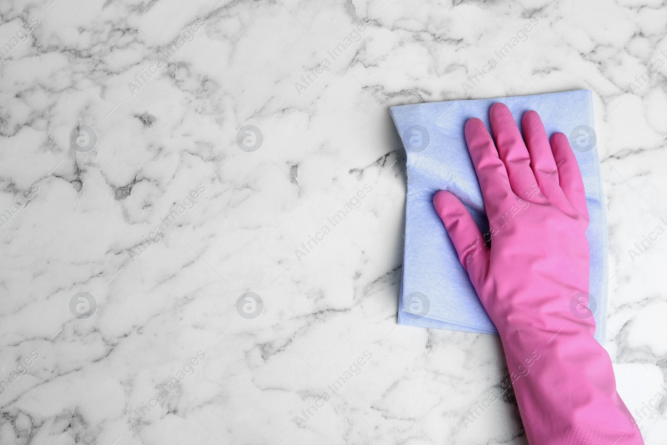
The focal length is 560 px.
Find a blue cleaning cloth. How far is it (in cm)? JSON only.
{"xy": [457, 174], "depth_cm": 50.2}
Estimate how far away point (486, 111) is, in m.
0.517
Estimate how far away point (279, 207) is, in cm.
53.2
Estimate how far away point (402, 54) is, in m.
0.540
